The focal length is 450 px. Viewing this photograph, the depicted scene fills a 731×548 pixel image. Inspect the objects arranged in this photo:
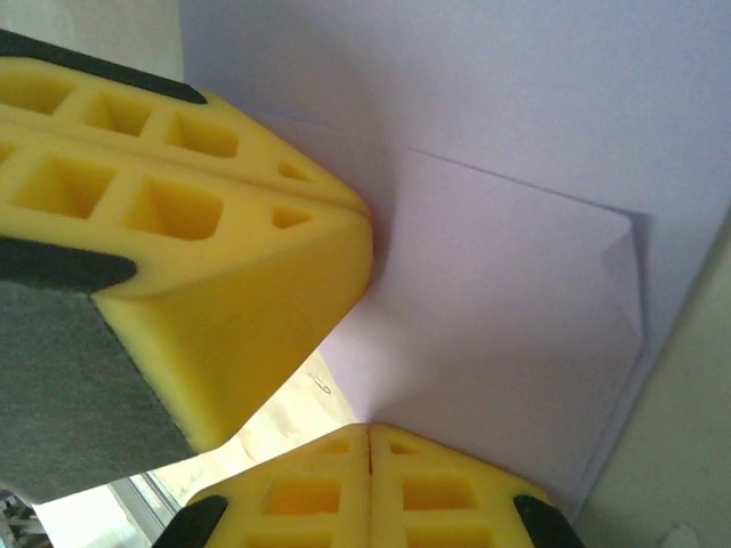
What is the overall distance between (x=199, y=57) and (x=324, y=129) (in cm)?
4.0

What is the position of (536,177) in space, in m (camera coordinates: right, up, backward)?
(0.022, 0.013, -0.057)

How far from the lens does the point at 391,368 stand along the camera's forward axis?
3.34 inches

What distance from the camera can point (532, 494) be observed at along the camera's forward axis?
0.06 meters

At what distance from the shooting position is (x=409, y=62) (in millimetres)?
64

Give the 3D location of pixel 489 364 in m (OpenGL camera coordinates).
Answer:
(0.019, -0.013, -0.070)

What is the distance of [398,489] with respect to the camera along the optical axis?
67 millimetres

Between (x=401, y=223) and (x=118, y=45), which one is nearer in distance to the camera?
(x=401, y=223)

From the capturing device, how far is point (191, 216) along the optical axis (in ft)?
0.20

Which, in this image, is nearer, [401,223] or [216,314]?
[216,314]

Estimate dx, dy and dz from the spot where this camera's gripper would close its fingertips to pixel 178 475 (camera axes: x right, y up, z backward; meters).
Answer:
(-0.080, -0.048, -0.095)

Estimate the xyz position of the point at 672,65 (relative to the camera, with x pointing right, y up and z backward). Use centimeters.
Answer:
(3.1, 2.2, -4.5)

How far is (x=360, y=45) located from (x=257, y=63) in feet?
0.09

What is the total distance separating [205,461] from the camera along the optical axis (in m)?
0.16

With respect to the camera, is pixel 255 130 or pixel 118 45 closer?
pixel 255 130

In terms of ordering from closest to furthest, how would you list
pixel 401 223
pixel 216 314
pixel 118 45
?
pixel 216 314, pixel 401 223, pixel 118 45

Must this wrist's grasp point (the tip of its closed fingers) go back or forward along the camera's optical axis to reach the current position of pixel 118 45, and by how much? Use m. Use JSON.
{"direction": "forward", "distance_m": 0.024}

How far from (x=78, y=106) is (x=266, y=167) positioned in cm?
2.8

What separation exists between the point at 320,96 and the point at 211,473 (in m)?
0.14

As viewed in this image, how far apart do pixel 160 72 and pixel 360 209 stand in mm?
72

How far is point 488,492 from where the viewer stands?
6.5 centimetres

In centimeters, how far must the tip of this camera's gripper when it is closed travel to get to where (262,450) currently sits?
5.0

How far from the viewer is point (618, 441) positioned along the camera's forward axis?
0.06m

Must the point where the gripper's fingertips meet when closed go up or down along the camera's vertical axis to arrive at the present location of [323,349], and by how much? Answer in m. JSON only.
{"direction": "up", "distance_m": 0.020}

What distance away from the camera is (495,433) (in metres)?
0.07

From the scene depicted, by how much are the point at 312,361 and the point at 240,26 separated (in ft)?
0.23

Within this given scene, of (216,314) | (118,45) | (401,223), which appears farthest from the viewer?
(118,45)
